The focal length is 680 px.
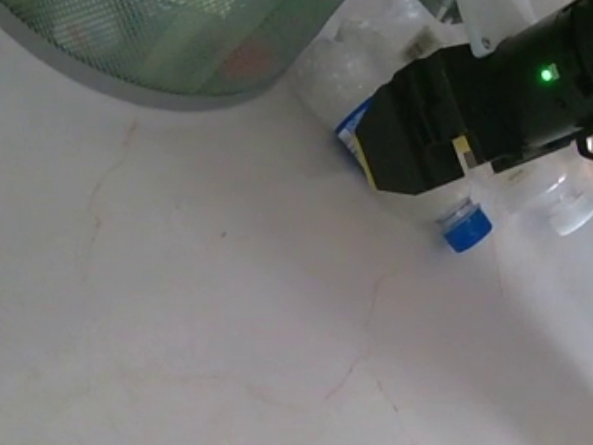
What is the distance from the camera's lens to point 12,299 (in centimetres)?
31.4

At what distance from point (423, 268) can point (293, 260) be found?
0.309ft

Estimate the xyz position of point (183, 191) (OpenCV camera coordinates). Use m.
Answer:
(-0.061, -0.016, 0.380)

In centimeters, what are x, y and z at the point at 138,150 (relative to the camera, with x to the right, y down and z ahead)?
(-8.4, -3.8, 38.0)

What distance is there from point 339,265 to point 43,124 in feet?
0.576

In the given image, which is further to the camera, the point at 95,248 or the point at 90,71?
the point at 90,71

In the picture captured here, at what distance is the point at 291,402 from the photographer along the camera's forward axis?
34.9cm

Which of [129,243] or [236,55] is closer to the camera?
[129,243]

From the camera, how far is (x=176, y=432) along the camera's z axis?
317 millimetres

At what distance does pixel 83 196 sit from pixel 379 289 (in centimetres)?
17.4

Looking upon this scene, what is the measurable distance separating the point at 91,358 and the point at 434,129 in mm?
199

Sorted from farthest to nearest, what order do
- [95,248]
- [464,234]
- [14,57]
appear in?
[464,234] > [14,57] > [95,248]

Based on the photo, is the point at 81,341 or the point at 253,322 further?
the point at 253,322

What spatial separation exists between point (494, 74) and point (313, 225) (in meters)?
0.138

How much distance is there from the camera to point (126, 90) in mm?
385

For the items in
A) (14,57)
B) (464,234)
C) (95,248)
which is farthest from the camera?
(464,234)

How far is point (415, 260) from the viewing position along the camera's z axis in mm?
433

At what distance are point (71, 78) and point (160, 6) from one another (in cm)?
8.2

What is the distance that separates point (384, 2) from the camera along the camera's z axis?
0.538 metres

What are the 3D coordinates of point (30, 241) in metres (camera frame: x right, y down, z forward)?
(-0.124, 0.010, 0.330)

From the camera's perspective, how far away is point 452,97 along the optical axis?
32.9cm

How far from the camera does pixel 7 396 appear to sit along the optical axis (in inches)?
11.56

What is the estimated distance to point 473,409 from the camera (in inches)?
15.72
